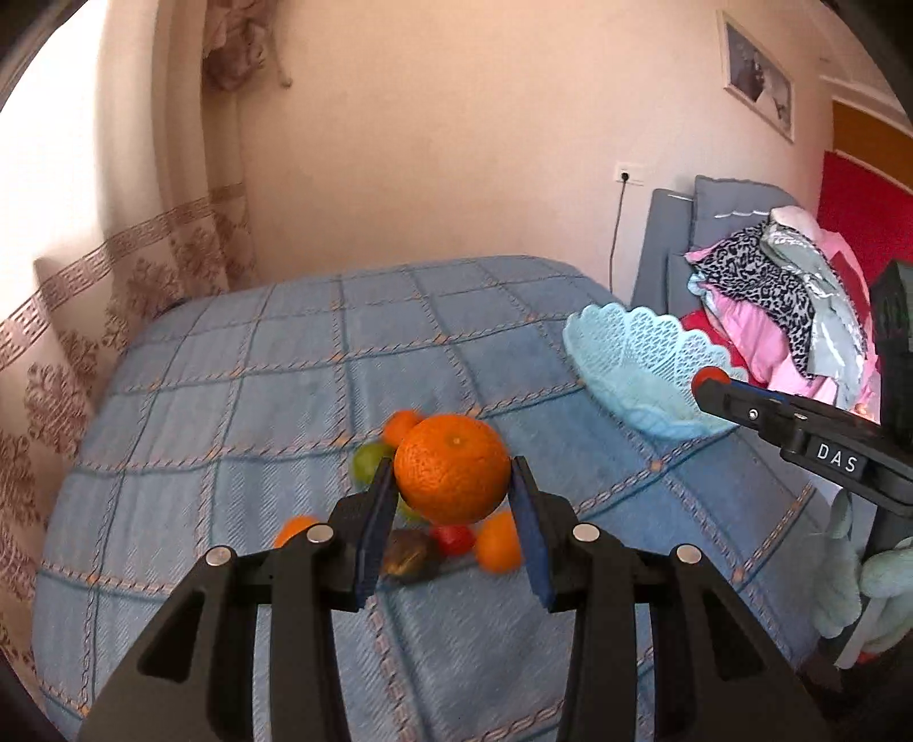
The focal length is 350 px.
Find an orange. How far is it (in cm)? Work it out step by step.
Position in the image: (451, 464)
Edges: (394, 469), (510, 469)
Apparent size = 510 - 394 = 116 px
Real size ≈ 3.7 cm
Distance = focal length × real size / apparent size = 350 × 3.7 / 116 = 11.2 cm
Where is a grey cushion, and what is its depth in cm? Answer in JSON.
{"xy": [727, 207], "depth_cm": 112.0}
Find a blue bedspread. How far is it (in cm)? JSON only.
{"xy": [233, 421], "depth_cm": 29.9}
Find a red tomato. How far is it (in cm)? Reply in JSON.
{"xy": [455, 539], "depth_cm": 20.9}
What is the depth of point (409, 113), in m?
0.934
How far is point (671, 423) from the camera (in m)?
0.227
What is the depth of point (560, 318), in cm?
46.8
